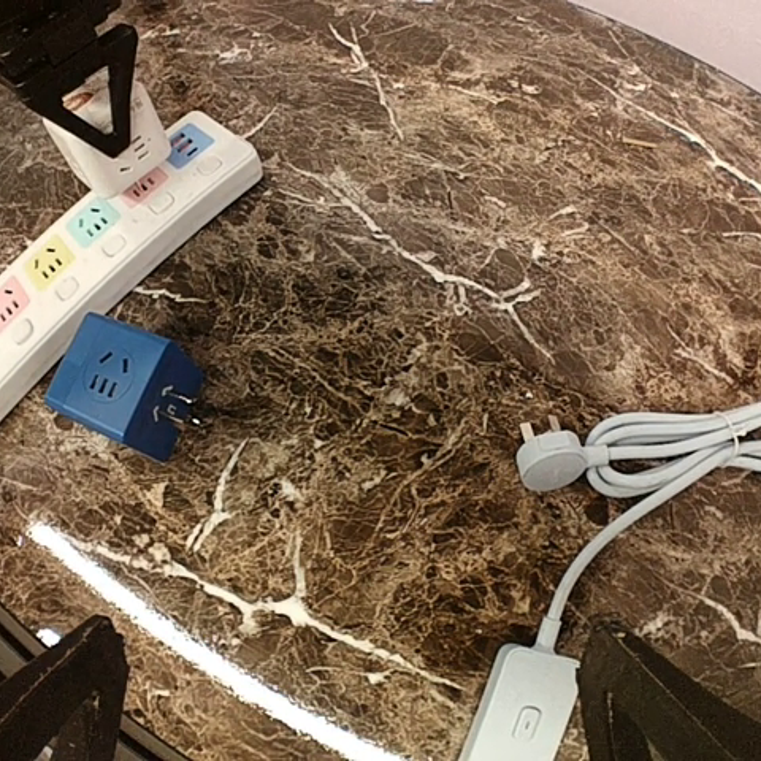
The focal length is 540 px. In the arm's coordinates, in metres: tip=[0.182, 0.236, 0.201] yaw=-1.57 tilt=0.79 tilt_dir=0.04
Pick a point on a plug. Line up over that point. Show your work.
Plug: at (126, 381)
Spot straight below the gripper: (372, 601)
Error right in the picture ~ -0.122 m
Error up in the picture ~ 0.106 m
Picture right, in the arm's axes = (cos(yaw), sin(yaw)) = (cos(-1.57), sin(-1.57)) = (0.001, -1.000)
Picture up, in the arm's axes = (-sin(yaw), cos(yaw)) = (1.000, 0.001)
Move = error right * picture right + error up * picture up = -0.122 * (0.001, -1.000) + 0.106 * (1.000, 0.001) = (0.106, 0.122) m
Target = tip + move = (0.182, 0.236) + (0.106, 0.122) = (0.288, 0.358) m
Length of the move = sqrt(0.106**2 + 0.122**2) = 0.162 m
Lined up before the move (within 0.02 m)? 0.162 >= 0.02, so no
